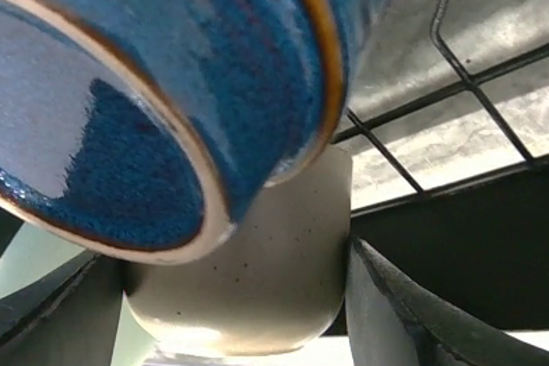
Q: I want to know the distance between the gripper fingertips and the dark navy mug. Answer in mm. Answer in a sentence.
A: The separation between the fingertips and the dark navy mug measures 109 millimeters.
